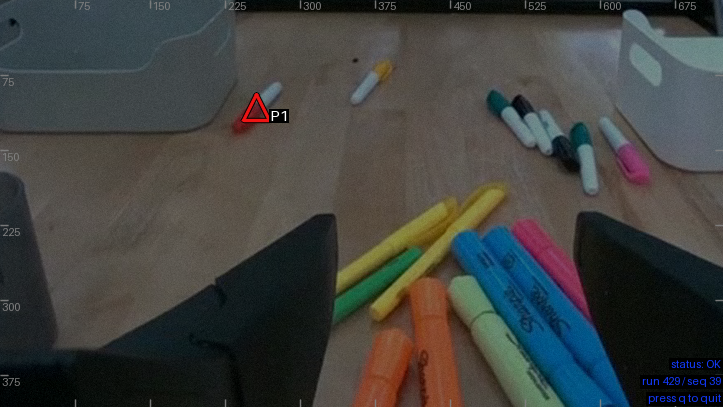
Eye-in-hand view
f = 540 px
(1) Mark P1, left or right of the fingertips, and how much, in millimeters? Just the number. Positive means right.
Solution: -137
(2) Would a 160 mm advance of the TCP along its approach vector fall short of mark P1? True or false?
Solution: True.
